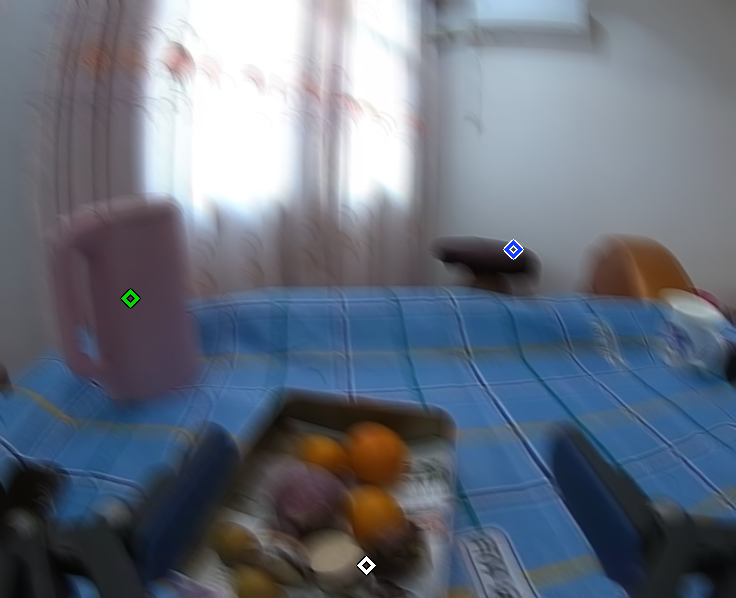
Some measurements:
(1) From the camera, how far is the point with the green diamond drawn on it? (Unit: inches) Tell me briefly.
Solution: Looks like 13.3 inches.
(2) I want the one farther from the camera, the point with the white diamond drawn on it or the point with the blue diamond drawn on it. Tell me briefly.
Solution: The point with the blue diamond drawn on it is more distant.
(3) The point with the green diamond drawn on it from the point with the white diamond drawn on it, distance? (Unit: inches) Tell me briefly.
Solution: 13.0 inches or so.
